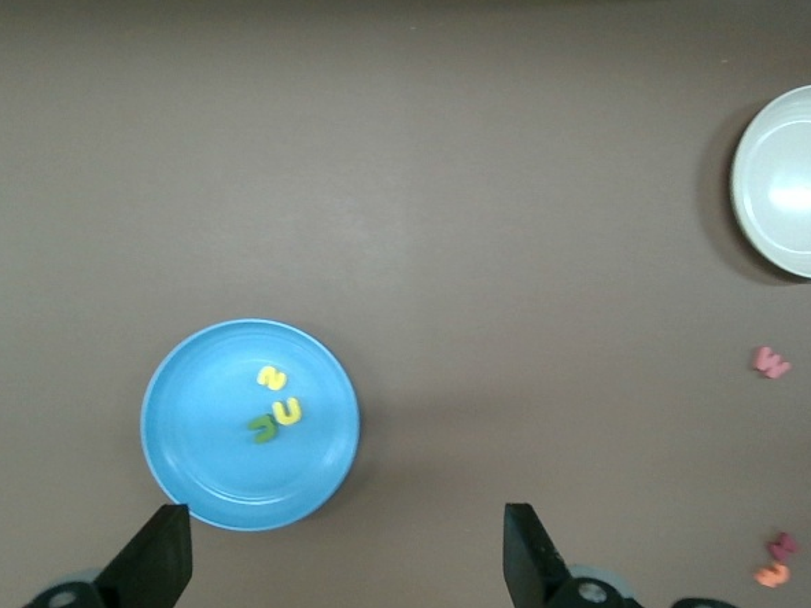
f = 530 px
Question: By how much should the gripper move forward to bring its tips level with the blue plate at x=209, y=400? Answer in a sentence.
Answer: For the fingertips to be even with the blue plate at x=209, y=400, the arm must advance 33.9 cm.

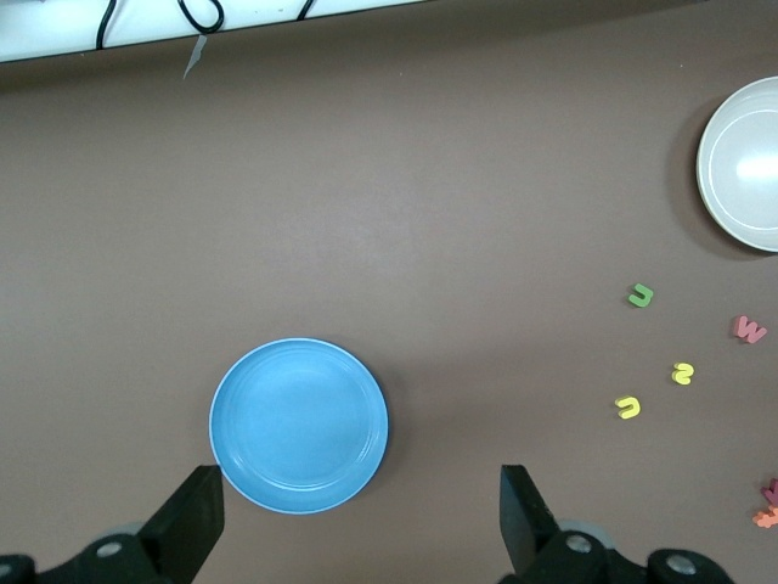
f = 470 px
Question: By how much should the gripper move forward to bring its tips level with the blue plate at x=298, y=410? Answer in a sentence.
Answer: For the fingertips to be even with the blue plate at x=298, y=410, the arm must advance 36.8 cm.

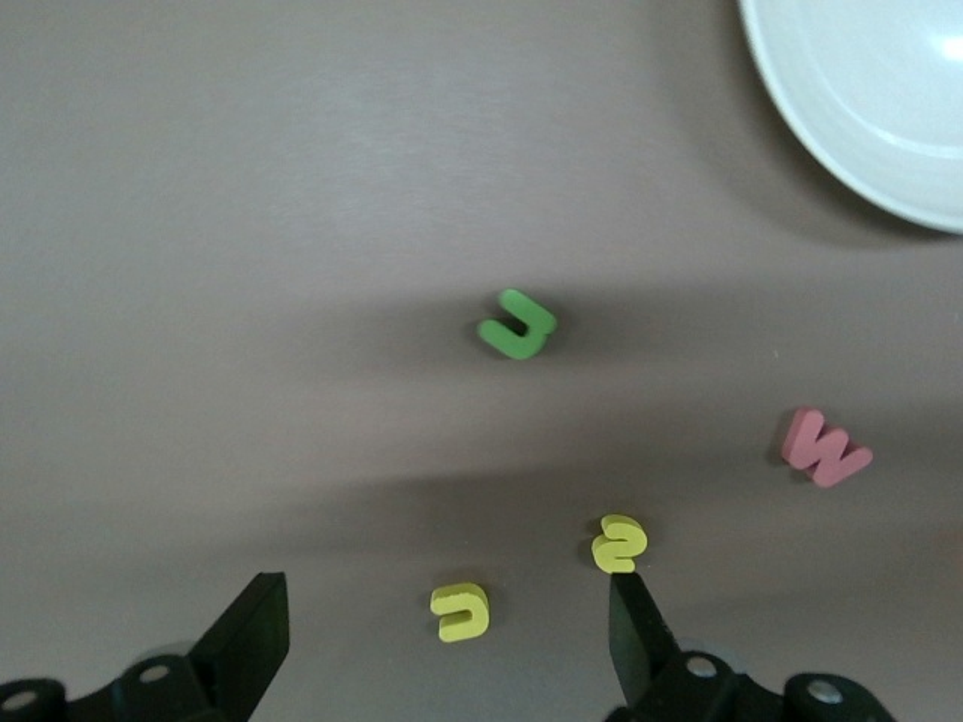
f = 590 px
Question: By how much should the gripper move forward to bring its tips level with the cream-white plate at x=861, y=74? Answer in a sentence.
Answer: For the fingertips to be even with the cream-white plate at x=861, y=74, the arm must advance 5.7 cm.

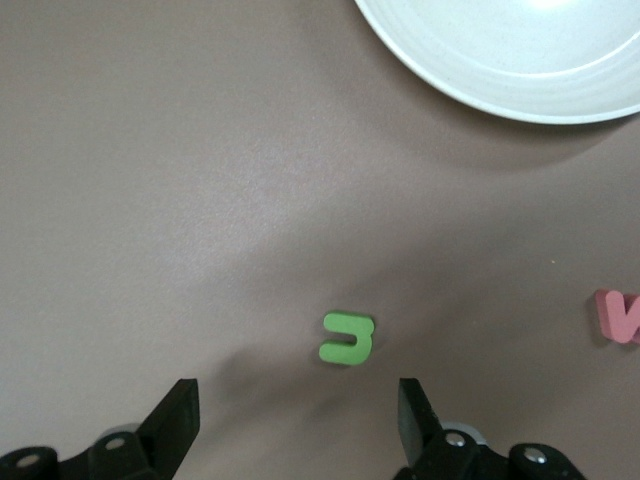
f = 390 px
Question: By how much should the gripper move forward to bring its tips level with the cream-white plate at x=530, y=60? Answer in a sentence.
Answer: For the fingertips to be even with the cream-white plate at x=530, y=60, the arm must advance 2.7 cm.

